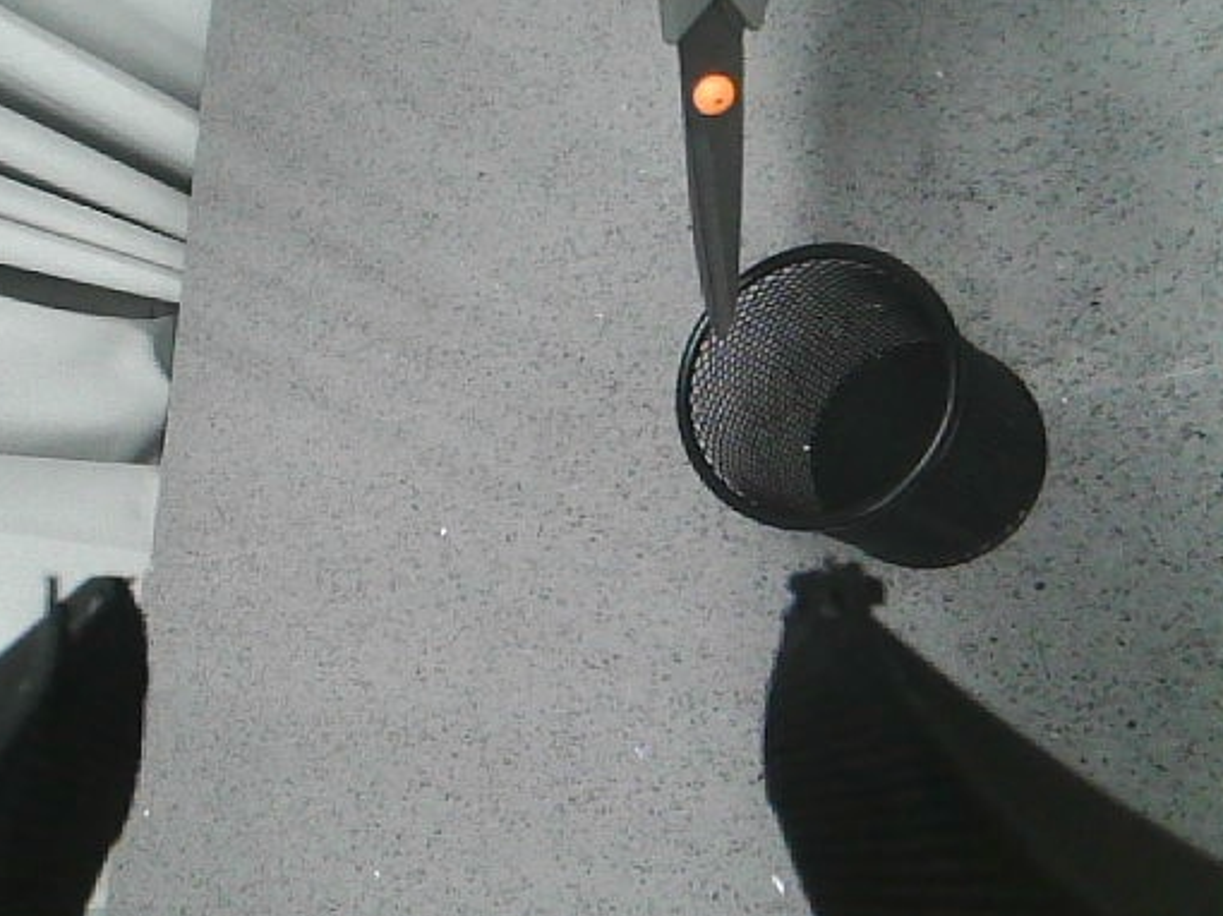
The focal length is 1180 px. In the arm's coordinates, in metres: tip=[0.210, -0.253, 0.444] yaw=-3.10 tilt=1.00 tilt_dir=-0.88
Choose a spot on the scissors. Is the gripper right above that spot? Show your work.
Scissors: at (711, 41)
Going straight down, the gripper lands at: (1204, 773)
Offset right in the picture ≈ -0.033 m
Offset up in the picture ≈ 0.154 m
Picture right, in the arm's axes = (cos(yaw), sin(yaw)) = (cos(-3.10), sin(-3.10)) = (-0.999, -0.042)
Picture up, in the arm's axes = (-sin(yaw), cos(yaw)) = (0.042, -0.999)
Move = offset right * picture right + offset up * picture up = -0.033 * (-0.999, -0.042) + 0.154 * (0.042, -0.999) = (0.039, -0.152) m
New position = tip + move = (0.210, -0.253) + (0.039, -0.152) = (0.249, -0.405) m
Length of the move = sqrt(0.039^2 + (-0.152)^2) = 0.157 m
Lined up (within 0.02 m)? 0.157 >= 0.02, so no
